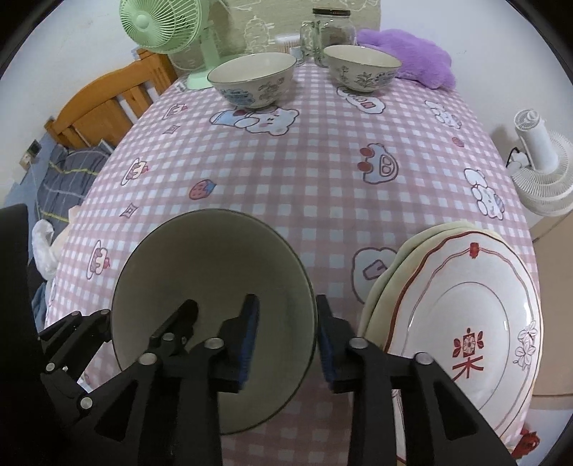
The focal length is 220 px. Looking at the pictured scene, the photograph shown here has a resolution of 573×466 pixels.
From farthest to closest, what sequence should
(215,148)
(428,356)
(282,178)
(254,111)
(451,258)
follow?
1. (254,111)
2. (215,148)
3. (282,178)
4. (451,258)
5. (428,356)

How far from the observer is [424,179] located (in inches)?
8.01

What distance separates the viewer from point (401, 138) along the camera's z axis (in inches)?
9.13

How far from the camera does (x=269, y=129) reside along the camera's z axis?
25.6 cm

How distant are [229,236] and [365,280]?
111 millimetres

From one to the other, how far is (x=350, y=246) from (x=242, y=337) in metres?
0.129

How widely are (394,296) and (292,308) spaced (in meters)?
0.061

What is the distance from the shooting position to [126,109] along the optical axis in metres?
0.547

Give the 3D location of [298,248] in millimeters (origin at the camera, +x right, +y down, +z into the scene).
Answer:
(12, 3, 186)

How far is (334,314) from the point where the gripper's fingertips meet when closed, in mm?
52

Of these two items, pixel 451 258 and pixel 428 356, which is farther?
pixel 451 258

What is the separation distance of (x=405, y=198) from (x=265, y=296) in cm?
16.9

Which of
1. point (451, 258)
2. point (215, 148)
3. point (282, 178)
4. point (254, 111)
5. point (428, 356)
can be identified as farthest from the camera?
point (254, 111)

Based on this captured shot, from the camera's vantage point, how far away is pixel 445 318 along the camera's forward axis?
121 mm

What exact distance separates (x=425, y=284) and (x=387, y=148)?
0.184 m

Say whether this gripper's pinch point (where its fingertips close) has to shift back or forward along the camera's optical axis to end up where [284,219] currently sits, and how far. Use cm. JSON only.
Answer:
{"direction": "forward", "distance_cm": 7.0}

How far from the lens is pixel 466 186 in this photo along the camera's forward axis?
195mm

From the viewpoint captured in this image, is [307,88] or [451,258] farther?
[307,88]

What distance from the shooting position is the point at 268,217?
20.2cm

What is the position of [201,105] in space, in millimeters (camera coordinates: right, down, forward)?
(-147, -247, 313)

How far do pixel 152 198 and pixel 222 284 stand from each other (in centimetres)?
17.7

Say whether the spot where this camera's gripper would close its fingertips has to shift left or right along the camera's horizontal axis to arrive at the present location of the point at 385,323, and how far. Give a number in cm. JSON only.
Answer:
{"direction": "right", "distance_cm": 5.6}

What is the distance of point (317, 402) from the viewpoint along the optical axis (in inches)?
5.31

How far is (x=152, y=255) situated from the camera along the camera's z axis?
0.133 metres

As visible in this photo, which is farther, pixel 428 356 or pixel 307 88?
pixel 307 88

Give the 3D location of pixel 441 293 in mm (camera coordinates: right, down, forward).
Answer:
(108, 33, 122)

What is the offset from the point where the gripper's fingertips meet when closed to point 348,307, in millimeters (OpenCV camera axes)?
(49, 12, 33)
